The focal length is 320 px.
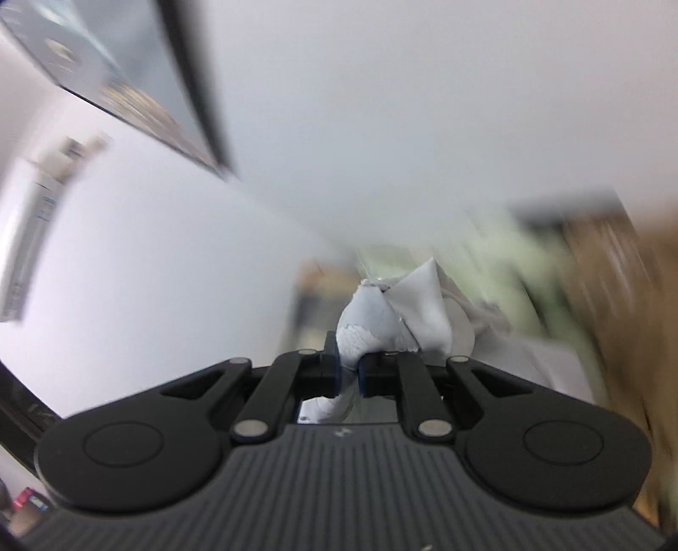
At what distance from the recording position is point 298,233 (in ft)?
4.598

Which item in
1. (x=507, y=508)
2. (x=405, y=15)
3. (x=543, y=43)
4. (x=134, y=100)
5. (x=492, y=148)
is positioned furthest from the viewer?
(x=134, y=100)

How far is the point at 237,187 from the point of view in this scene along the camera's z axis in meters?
1.298

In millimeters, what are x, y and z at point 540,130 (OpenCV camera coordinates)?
(207, -139, 265)

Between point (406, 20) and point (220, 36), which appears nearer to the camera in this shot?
point (406, 20)

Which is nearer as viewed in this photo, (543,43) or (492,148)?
(543,43)

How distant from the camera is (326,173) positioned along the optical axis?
2.321 feet

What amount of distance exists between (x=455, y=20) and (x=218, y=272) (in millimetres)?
1301

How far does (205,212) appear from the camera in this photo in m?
1.278

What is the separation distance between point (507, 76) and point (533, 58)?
0.126 feet

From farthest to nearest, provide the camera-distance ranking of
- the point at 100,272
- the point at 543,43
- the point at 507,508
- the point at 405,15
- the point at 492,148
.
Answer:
1. the point at 100,272
2. the point at 492,148
3. the point at 405,15
4. the point at 543,43
5. the point at 507,508

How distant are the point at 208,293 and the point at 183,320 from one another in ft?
0.570

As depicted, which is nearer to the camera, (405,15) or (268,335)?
(405,15)

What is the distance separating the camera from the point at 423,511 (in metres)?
0.035

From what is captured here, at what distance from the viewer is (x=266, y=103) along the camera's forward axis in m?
0.504

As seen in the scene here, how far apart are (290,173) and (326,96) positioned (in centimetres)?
42.2

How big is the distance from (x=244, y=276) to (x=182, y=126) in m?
0.728

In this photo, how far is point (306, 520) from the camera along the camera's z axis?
0.034m

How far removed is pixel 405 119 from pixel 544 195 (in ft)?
0.665

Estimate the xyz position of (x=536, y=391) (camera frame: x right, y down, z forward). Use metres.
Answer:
(0.048, 0.032, 0.063)

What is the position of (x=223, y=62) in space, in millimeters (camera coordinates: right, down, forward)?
(-198, -329, 414)

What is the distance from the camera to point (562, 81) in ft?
0.627

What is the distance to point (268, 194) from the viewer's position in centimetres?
117.0
